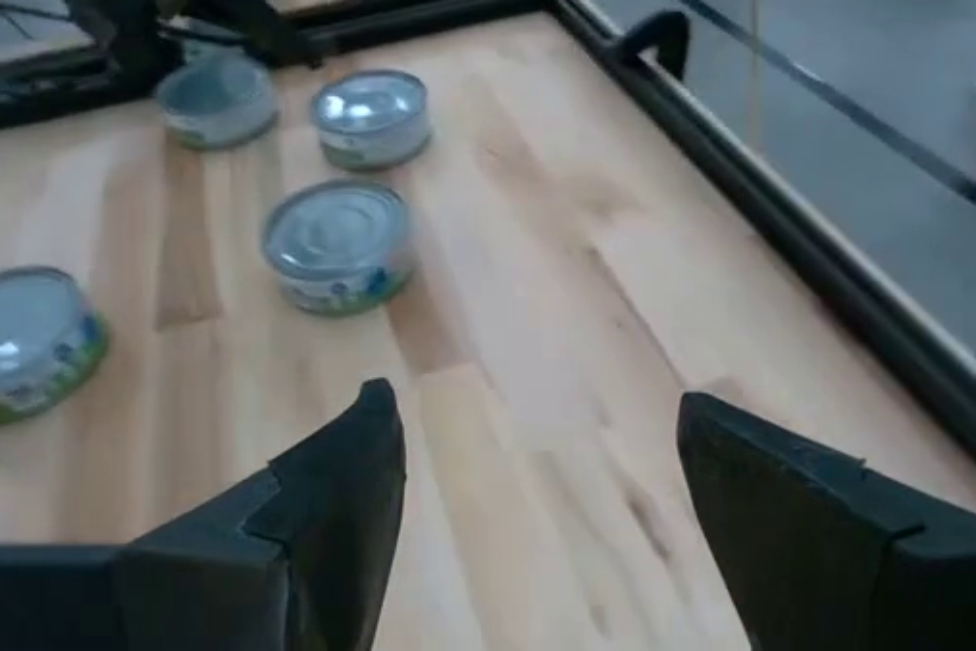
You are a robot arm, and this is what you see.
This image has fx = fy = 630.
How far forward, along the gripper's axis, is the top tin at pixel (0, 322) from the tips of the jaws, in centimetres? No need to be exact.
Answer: Roughly 21 centimetres.
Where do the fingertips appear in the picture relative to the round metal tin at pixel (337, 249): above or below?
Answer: Below.
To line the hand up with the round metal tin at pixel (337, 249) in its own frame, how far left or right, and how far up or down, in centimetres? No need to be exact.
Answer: Left: 10 centimetres, down: 4 centimetres.
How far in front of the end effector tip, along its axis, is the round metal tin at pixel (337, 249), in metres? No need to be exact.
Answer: Roughly 0.24 metres.
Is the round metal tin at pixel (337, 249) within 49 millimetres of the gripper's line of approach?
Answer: No.
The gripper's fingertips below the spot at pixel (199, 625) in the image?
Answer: No.
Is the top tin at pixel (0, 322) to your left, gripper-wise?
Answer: Yes.
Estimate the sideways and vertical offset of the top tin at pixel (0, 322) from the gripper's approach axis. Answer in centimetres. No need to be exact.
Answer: Left: 27 centimetres, down: 7 centimetres.
